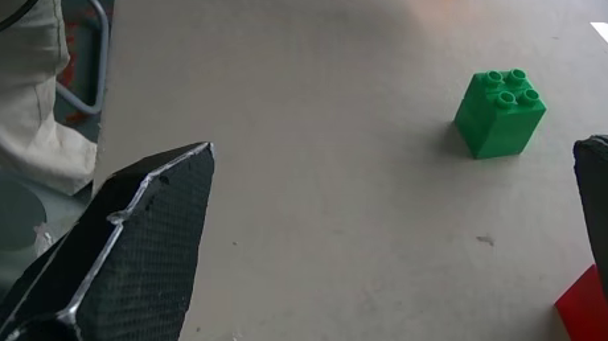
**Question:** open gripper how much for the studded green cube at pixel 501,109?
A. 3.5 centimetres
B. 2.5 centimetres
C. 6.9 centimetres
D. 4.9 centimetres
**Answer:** D

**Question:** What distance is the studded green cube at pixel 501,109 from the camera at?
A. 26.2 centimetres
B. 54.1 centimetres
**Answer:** A

